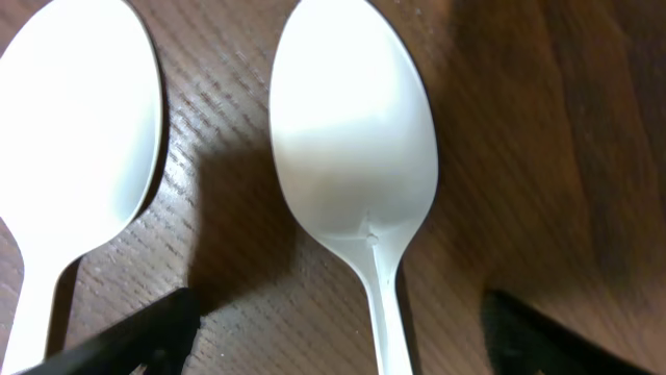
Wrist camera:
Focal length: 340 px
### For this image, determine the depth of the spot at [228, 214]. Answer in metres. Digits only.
0.087

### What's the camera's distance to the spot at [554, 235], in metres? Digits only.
0.093

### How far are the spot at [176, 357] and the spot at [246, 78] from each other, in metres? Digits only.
0.071

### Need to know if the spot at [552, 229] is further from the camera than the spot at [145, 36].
yep

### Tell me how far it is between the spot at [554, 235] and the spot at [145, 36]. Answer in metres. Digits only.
0.113

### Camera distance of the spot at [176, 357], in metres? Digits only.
0.085

